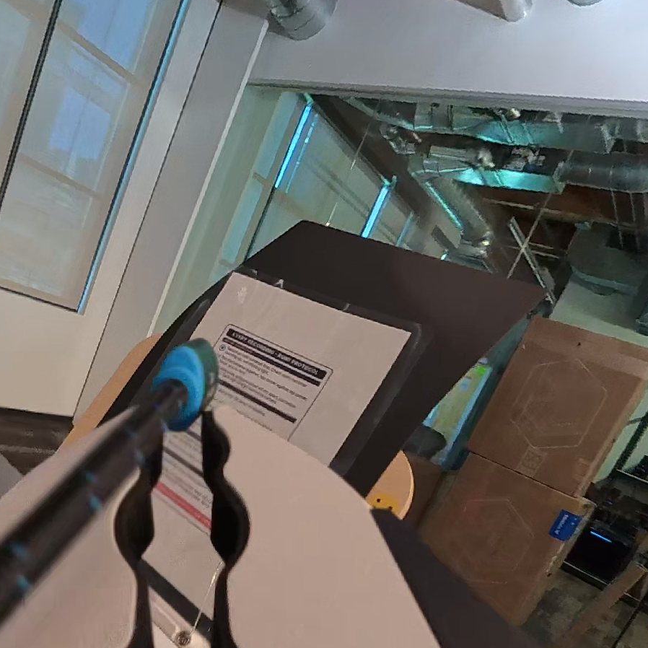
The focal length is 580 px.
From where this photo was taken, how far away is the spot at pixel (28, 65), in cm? 302.8
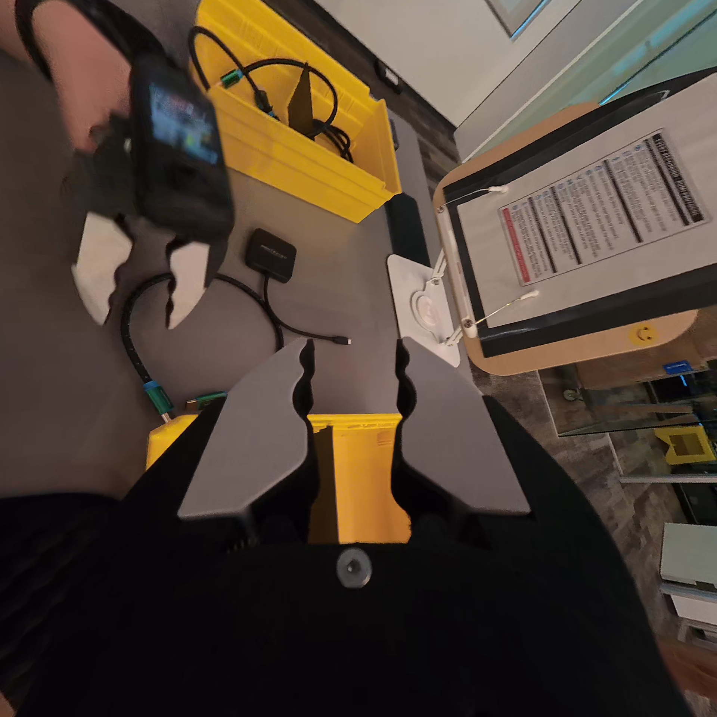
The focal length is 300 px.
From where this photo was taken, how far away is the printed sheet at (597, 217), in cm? 36.6
